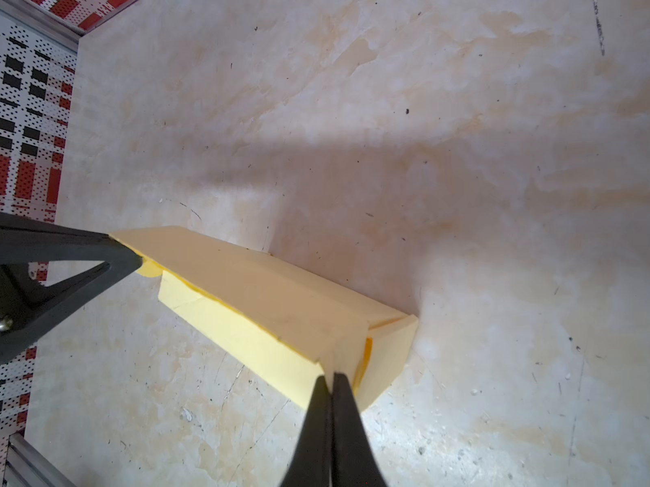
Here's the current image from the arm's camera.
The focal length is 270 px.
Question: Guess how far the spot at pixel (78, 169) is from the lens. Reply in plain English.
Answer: Approximately 49.1 cm.

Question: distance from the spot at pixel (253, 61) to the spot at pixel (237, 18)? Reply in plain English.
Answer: Around 6.9 cm, point to point.

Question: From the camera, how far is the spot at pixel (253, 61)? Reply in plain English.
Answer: Its depth is about 30.9 cm.

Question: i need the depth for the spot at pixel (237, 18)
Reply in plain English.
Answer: Close to 32.8 cm.

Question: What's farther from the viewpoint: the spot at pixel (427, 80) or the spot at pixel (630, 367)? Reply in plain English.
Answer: Probably the spot at pixel (427, 80).

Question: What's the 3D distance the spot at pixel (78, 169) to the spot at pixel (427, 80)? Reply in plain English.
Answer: Just about 59.2 cm.

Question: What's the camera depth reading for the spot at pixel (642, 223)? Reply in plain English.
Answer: 15.4 cm from the camera.

